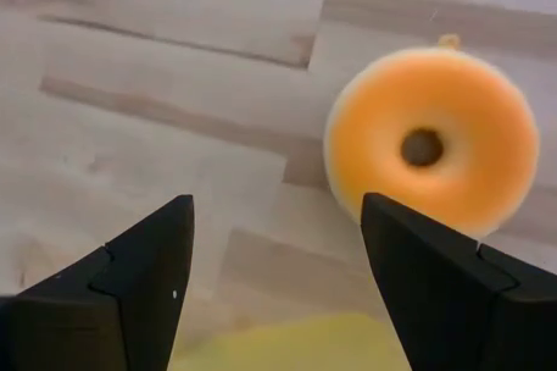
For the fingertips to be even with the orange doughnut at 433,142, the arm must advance 7 centimeters.
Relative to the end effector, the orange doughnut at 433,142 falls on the right.
